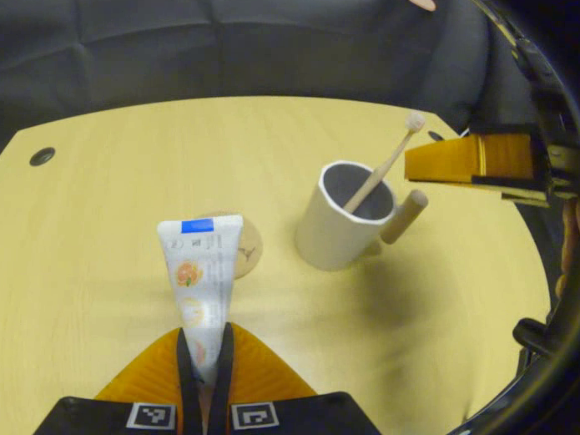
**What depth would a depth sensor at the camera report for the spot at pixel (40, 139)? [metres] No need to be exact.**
0.42 m

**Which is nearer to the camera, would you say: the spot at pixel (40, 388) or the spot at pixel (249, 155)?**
the spot at pixel (40, 388)

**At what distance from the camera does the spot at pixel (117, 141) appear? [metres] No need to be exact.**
0.46 m

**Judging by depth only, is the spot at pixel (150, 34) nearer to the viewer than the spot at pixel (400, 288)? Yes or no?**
no

